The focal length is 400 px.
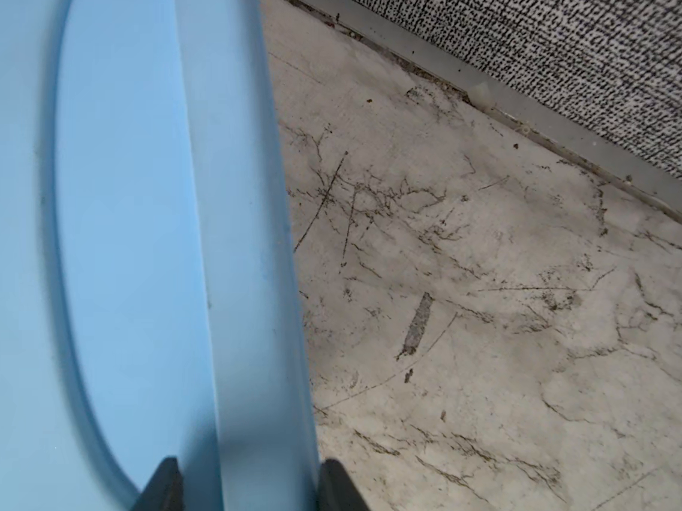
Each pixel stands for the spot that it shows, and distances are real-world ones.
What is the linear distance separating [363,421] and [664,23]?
27.6 cm

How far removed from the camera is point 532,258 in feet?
1.00

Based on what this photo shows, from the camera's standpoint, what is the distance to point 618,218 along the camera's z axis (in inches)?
12.45

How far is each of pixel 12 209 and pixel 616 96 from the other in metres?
0.36

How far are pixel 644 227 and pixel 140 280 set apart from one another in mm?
330

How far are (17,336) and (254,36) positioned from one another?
0.330 ft

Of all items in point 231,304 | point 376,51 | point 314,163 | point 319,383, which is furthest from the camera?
point 376,51

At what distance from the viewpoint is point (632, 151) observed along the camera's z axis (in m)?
0.34

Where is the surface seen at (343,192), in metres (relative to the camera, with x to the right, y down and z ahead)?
(-0.001, -0.042, 0.294)

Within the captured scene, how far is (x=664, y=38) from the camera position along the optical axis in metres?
0.28

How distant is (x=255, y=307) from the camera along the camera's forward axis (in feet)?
0.29

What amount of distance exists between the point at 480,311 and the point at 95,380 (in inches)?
9.79

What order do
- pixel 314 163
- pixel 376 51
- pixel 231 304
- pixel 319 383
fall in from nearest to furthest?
1. pixel 231 304
2. pixel 319 383
3. pixel 314 163
4. pixel 376 51

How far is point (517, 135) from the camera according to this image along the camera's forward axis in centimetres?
31.7

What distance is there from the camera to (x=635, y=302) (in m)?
0.31

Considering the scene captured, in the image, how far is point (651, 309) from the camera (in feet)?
1.01

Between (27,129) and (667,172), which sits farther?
(667,172)

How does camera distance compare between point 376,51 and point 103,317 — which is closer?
point 103,317

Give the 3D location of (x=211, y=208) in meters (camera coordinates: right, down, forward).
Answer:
(-0.030, -0.010, 0.089)

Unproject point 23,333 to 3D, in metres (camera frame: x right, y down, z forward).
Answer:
(-0.089, 0.021, 0.097)

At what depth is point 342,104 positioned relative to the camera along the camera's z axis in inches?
11.97

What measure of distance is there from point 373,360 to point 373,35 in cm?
23.4

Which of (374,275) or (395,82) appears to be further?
(395,82)
